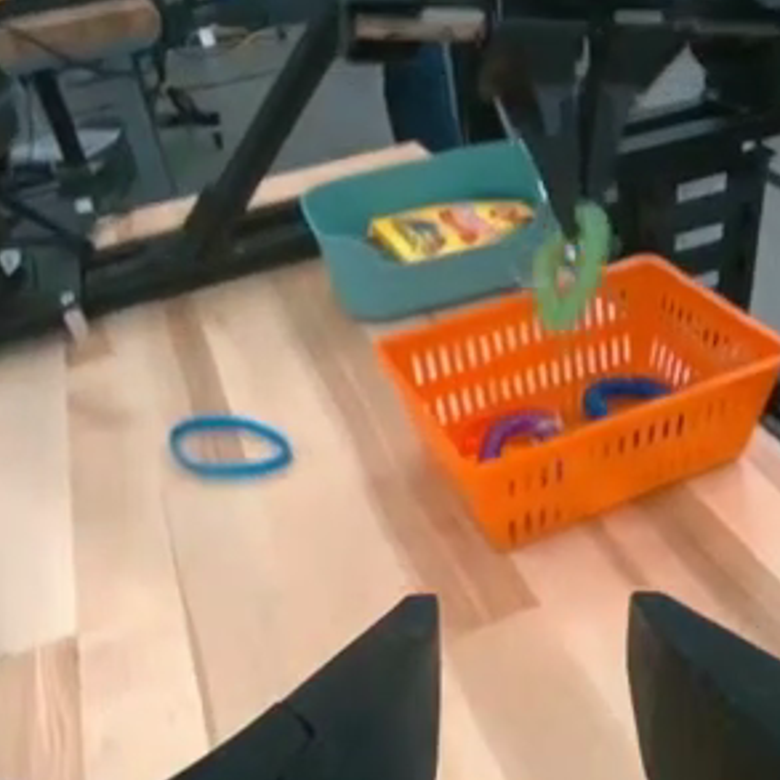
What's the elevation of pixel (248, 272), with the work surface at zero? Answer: It's 0.0 cm up.
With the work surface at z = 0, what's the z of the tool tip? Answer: The tips are 17.2 cm up.
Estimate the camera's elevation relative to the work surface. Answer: The camera is at 25.6 cm.
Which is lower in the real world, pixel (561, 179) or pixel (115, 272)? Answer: It's pixel (115, 272).
